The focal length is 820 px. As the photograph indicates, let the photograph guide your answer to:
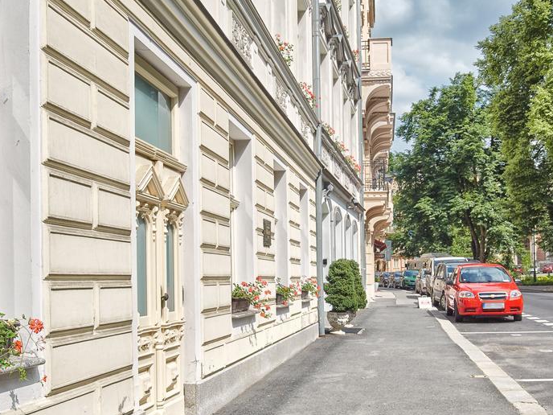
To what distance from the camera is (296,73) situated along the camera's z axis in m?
17.4

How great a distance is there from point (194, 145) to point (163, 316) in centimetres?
188

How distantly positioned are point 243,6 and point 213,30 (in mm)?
2339

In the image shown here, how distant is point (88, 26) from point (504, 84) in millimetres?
37656

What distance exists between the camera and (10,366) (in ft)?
14.4

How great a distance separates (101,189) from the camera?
5.82 m

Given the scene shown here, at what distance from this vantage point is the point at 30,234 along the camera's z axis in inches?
190

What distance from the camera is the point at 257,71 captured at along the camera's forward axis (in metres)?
12.3

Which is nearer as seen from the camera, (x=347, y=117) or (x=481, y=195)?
(x=347, y=117)

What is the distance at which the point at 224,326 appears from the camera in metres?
9.39

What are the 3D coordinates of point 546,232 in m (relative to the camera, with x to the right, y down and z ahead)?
(15.33, 1.39, 46.46)

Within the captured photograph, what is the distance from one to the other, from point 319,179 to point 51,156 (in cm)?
1374

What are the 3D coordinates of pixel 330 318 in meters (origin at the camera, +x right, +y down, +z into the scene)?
(1.23, 2.52, 18.57)

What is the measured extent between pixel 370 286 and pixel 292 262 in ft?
77.5

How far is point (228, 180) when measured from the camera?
10.1 meters

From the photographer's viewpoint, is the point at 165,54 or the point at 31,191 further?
the point at 165,54

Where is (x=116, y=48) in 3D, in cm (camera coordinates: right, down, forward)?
(-122, -121, 626)

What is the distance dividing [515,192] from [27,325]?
128ft

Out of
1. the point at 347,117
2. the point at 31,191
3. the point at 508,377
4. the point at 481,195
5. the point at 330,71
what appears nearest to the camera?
the point at 31,191

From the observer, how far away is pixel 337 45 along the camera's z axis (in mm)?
23808

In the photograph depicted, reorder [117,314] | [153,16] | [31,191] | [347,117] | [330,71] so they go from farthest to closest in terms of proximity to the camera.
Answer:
[347,117] → [330,71] → [153,16] → [117,314] → [31,191]

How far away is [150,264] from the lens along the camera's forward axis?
7.55 meters

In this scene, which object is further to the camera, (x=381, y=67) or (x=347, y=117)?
(x=381, y=67)
